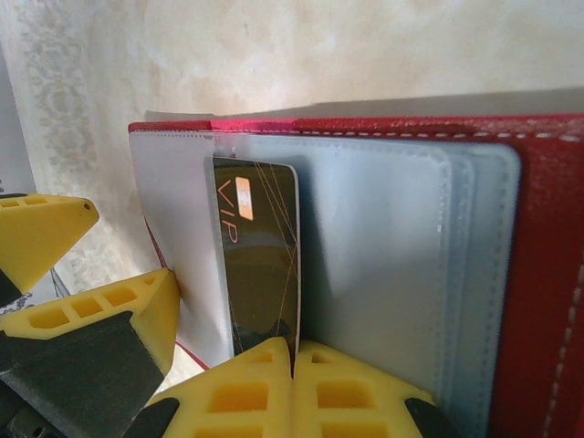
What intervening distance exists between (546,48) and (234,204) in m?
0.08

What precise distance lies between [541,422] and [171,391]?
6.3 cm

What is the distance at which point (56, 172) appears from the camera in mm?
359

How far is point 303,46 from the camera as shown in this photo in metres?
0.08

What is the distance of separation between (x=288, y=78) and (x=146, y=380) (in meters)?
0.12

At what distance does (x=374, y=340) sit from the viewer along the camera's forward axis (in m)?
0.07

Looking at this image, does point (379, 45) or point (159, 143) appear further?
point (159, 143)

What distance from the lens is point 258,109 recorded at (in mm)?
95

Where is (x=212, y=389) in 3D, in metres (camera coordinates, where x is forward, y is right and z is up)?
(0.068, -0.015, -0.032)

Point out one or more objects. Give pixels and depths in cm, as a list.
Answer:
- black card (261,265): 9.9 cm

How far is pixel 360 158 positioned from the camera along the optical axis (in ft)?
0.22

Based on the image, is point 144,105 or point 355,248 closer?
point 355,248

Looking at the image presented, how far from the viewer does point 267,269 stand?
3.81 inches

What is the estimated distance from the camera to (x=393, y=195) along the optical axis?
0.206 ft

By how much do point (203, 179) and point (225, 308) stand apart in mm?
46

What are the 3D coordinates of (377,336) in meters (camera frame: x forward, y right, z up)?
(0.074, 0.018, -0.023)

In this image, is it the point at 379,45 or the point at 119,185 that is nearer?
the point at 379,45

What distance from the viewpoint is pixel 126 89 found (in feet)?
0.54
